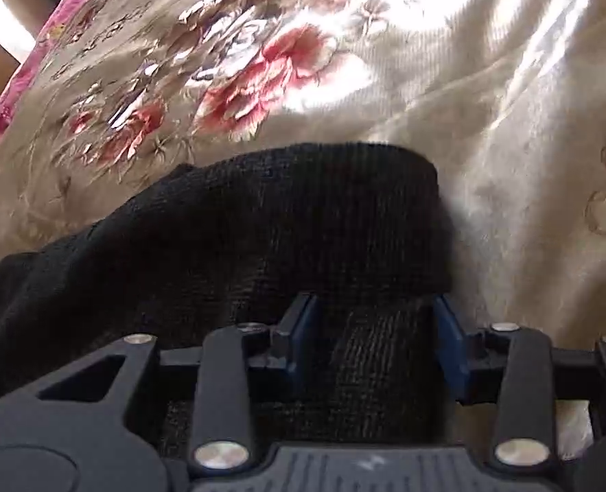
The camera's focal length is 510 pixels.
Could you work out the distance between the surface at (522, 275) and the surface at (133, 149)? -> Measured point to point, the surface at (522, 275) and the surface at (133, 149) are 12.3 inches apart.
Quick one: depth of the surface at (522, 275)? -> The range from the camera to the surface at (522, 275) is 5.9 inches.
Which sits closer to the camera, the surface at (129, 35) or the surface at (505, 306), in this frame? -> The surface at (129, 35) and the surface at (505, 306) differ in depth, and the closer of them is the surface at (505, 306).
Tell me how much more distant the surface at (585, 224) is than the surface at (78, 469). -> The depth gap between the surface at (78, 469) and the farther surface at (585, 224) is 3.4 inches.
